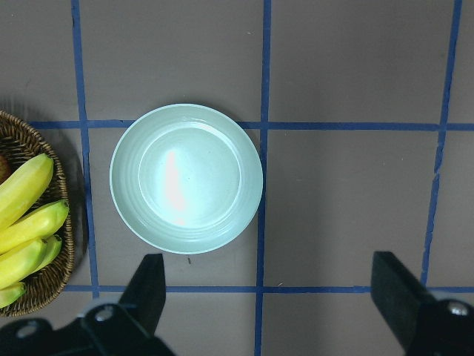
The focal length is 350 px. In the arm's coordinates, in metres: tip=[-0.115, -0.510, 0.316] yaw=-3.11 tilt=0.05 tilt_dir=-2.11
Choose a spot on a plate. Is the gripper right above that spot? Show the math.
Plate: pixel (187, 178)
Where the gripper would land: (250, 169)
Error right in the picture ~ -0.085 m
Error up in the picture ~ -0.013 m
Picture right, in the arm's axes = (cos(yaw), sin(yaw)) = (cos(-3.11), sin(-3.11)) = (-1.000, -0.032)
Picture up, in the arm's axes = (-sin(yaw), cos(yaw)) = (0.032, -1.000)
Move = error right * picture right + error up * picture up = -0.085 * (-1.000, -0.032) + (-0.013) * (0.032, -1.000) = (0.085, 0.016) m
New position = tip + move = (-0.115, -0.510) + (0.085, 0.016) = (-0.030, -0.494) m
Distance to move = sqrt(0.085**2 + 0.016**2) = 0.086 m
Lined up (within 0.02 m)? 0.086 >= 0.02, so no
